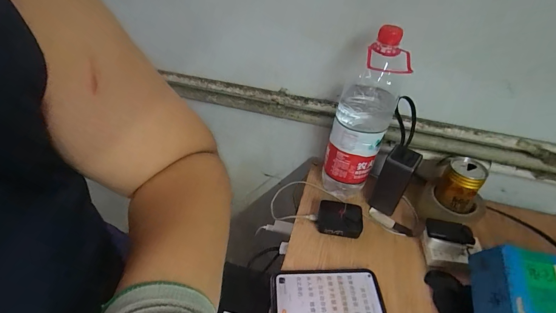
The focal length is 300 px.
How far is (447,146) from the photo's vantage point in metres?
0.573

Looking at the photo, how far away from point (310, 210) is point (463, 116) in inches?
14.67

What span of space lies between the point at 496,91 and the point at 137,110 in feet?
1.912

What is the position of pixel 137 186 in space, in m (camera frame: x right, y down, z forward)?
(-0.122, 0.026, 0.264)

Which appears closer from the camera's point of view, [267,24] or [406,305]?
[406,305]

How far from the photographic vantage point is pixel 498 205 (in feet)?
2.053

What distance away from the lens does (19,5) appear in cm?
17.4

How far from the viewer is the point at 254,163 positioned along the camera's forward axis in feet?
2.552

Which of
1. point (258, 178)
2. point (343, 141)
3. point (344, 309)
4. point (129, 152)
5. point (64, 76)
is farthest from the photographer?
point (258, 178)

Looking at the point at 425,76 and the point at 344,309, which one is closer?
the point at 344,309

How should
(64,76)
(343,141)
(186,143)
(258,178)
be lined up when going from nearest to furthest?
(64,76) → (186,143) → (343,141) → (258,178)

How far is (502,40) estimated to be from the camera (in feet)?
1.364

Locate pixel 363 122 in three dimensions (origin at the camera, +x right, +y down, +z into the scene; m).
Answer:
(0.152, -0.061, 0.537)

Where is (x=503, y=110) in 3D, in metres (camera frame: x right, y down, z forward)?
(0.427, -0.087, 0.573)

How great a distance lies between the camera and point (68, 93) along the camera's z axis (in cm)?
20.3

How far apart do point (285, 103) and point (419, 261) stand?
14.60 inches

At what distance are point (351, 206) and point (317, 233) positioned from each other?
8.1 cm

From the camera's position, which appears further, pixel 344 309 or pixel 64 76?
pixel 344 309

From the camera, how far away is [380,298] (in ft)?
1.489

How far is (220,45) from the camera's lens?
2.089 ft

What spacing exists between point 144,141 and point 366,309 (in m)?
0.384

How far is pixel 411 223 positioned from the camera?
0.593 m

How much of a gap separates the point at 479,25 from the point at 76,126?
458mm
